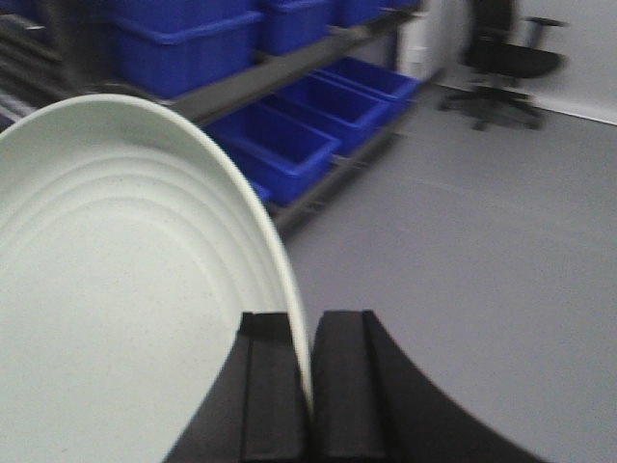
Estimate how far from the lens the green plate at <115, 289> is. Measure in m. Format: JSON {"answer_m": 0.175}
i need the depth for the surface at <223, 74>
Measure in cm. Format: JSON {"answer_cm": 101.1}
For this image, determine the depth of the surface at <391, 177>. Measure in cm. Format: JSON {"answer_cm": 231.9}
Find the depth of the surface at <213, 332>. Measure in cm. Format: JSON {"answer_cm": 15.9}
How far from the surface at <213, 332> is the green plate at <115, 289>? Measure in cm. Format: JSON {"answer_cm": 4.4}
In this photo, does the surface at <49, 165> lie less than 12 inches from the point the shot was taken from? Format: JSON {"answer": true}
